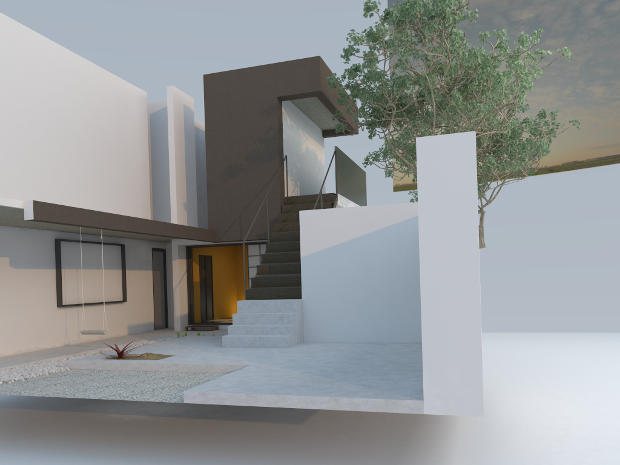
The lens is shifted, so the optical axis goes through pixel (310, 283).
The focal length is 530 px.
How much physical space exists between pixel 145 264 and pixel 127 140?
2.88m

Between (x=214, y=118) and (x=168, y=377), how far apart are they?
713 cm

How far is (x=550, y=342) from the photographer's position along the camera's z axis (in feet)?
45.1

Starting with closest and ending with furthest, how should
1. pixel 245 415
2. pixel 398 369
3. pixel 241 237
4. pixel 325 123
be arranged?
pixel 398 369 < pixel 245 415 < pixel 241 237 < pixel 325 123

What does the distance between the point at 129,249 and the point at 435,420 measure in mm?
8284

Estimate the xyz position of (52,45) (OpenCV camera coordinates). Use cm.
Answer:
(-488, -452, 1015)

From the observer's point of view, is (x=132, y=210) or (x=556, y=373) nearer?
(x=556, y=373)

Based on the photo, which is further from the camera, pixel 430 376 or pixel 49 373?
pixel 49 373

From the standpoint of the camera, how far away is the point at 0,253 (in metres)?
8.91

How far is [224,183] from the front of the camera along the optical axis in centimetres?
1189

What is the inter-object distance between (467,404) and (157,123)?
463 inches

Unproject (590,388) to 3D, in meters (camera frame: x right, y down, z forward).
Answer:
(4.34, 1.63, 8.29)

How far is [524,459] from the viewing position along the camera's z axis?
17.1ft

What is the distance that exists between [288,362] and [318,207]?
5.07 m

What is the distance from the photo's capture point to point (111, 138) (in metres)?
11.7

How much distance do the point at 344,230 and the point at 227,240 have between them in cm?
385

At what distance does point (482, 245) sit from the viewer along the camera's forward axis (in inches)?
649

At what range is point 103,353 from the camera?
8.38 metres

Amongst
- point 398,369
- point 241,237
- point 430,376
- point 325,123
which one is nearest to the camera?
point 430,376

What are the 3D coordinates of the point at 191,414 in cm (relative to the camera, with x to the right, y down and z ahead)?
(-164, 182, 742)

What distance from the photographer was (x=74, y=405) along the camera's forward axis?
26.8ft

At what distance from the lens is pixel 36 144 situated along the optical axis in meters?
9.69

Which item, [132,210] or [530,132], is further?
[530,132]
